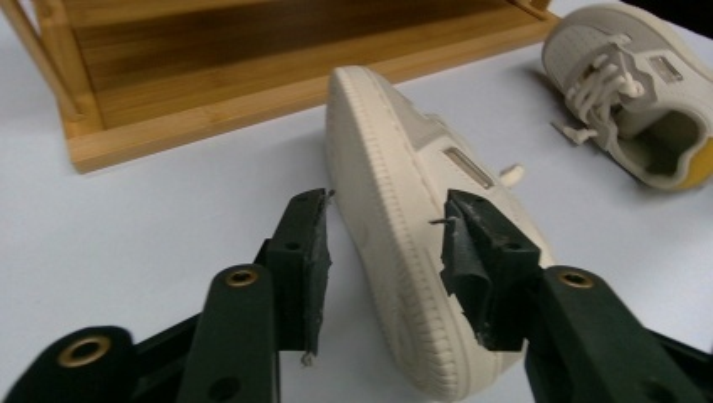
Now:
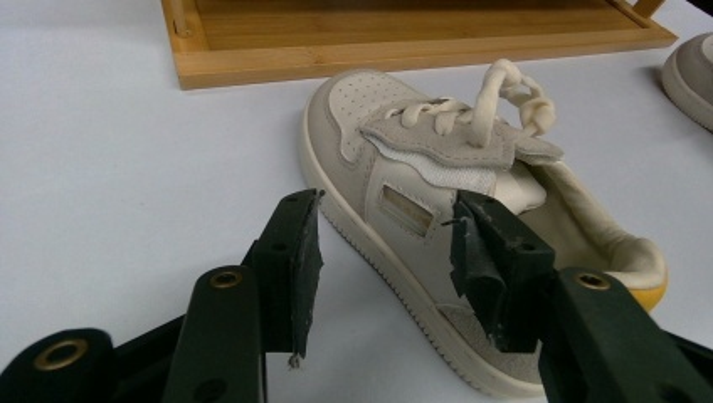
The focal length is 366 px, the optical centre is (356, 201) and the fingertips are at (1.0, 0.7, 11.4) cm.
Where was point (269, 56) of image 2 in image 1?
[165, 124]
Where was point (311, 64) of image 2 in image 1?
[208, 124]
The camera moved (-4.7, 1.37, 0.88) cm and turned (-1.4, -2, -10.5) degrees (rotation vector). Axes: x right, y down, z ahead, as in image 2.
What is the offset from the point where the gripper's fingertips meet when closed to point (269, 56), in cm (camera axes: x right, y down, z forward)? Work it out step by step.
Same point in image 1: (165, 124)
Lens distortion: small
With the camera's turn undone = (165, 124) rotated by (1.4, 2, 10.5) degrees = (197, 84)
Disparity in x = 197 - 269 = -72 px
Pixels from centre = 197 - 356 = -159 px
Depth = (focal length × move right - pixels from centre × move ahead) / disparity = (366 × (-4.7) - (-159) × 0.88) / (-72) = (-1720.2 - (-139.92)) / (-72) = -1580.28 / (-72) = 21.9 cm
Right of the camera = (x - centre x) × depth / focal length = (269 - 356) × 21.9 / 366 = -5.2 cm
Down from the camera = (y - centre y) × depth / focal length = (56 - 201) × 21.9 / 366 = -8.7 cm
Offset = (right, down, depth) - fingertips = (-5.2, -8.7, 21.9) - (1.0, 0.7, 11.4) = (-6.2, -9.4, 10.5) cm
Between the fingers? no
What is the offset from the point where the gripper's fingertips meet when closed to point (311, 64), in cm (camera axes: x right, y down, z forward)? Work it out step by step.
Same point in image 1: (208, 124)
Lens distortion: small
With the camera's turn undone = (208, 124) rotated by (1.4, 2, 10.5) degrees = (239, 91)
Disparity in x = 239 - 311 = -72 px
Pixels from centre = 239 - 356 = -117 px
Depth = (focal length × move right - pixels from centre × move ahead) / disparity = (366 × (-4.7) - (-117) × 0.88) / (-72) = (-1720.2 - (-102.96)) / (-72) = -1617.24 / (-72) = 22.5 cm
Right of the camera = (x - centre x) × depth / focal length = (311 - 356) × 22.5 / 366 = -2.8 cm
Down from the camera = (y - centre y) × depth / focal length = (64 - 201) × 22.5 / 366 = -8.4 cm
Offset = (right, down, depth) - fingertips = (-2.8, -8.4, 22.5) - (1.0, 0.7, 11.4) = (-3.8, -9.1, 11.1) cm
Between the fingers? no
